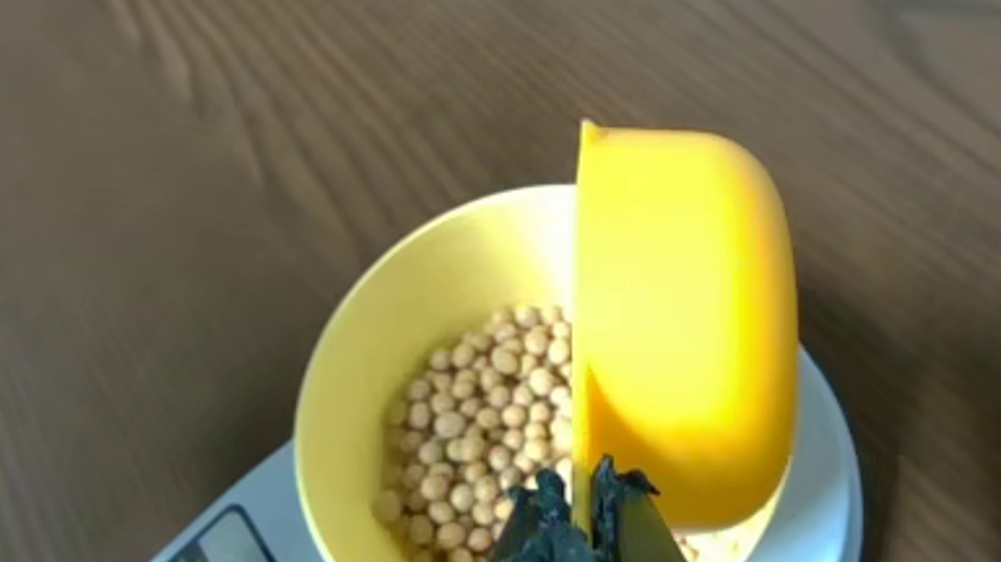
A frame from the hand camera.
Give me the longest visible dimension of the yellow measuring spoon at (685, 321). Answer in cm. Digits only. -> 5.7
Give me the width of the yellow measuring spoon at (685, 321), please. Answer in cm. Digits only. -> 3.1
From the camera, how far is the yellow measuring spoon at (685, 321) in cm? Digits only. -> 11.0
